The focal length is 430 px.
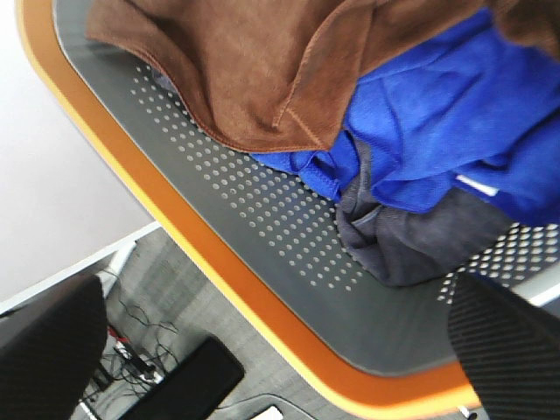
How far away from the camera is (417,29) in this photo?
26.8 cm

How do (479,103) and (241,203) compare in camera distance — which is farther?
(241,203)

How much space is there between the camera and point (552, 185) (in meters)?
0.253

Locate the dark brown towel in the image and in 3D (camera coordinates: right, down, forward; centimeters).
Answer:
[263, 71], at (-1.1, -8.7, 31.5)

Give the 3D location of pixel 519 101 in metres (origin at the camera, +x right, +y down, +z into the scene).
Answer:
(0.142, -0.053, 0.257)

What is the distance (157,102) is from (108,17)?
0.232 feet

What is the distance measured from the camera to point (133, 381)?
1.676m

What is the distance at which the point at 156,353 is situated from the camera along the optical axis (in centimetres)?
167.6

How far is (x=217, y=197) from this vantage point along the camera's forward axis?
0.321 metres

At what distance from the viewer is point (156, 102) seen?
352 millimetres

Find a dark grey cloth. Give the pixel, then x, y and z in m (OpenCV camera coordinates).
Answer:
(411, 246), at (0.100, 0.042, 0.326)

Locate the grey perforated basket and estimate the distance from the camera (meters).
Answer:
(263, 220), 0.329 meters

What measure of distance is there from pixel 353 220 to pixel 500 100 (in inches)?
5.54

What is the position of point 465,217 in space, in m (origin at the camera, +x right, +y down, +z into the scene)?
(0.131, 0.019, 0.306)

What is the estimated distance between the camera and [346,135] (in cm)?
34.3

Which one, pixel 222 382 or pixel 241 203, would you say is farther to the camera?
pixel 222 382

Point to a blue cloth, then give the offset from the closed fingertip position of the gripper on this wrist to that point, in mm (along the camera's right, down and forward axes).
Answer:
(437,122), offset (104, -76, 163)

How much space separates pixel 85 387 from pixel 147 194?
19.3cm

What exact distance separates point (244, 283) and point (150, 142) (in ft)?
0.424

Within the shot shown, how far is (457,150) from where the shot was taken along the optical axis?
11.06 inches

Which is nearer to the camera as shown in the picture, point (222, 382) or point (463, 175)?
point (463, 175)
